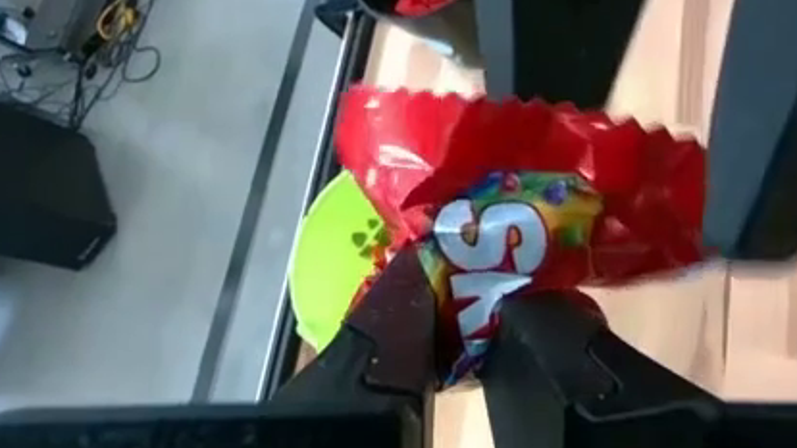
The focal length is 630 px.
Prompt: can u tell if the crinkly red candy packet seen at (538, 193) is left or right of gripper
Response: right

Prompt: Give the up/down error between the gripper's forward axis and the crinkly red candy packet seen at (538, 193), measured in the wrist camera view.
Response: up by 20 mm

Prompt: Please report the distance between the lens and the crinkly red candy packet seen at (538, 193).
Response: ~93 mm

